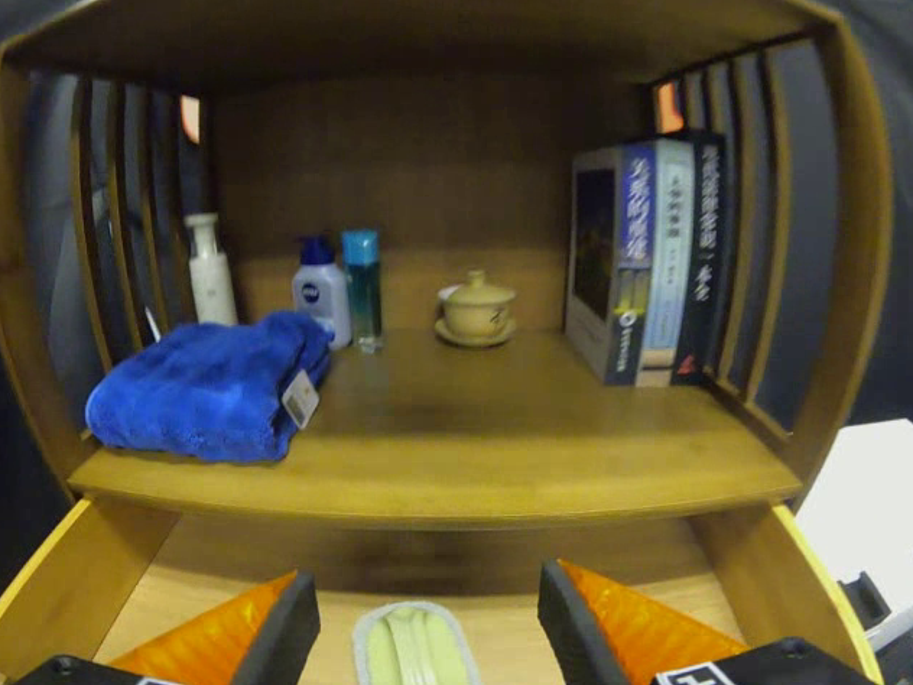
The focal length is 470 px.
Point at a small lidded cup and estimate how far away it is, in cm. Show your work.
Pixel: (476, 307)
Endpoints: (436, 309), (510, 309)
Size in the image = 510 - 436 = 74 px
Actual size ≈ 8.1 cm
Depth = focal length × actual size / size in the image = 470 × 8.1 / 74 = 51.4 cm
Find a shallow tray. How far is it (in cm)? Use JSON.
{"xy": [419, 674], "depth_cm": 25.8}
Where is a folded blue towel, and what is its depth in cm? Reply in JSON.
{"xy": [208, 390], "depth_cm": 30.9}
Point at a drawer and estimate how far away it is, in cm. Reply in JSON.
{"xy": [65, 594], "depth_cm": 23.7}
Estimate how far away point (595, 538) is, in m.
0.387
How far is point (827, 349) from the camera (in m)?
0.225
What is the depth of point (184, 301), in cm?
46.9
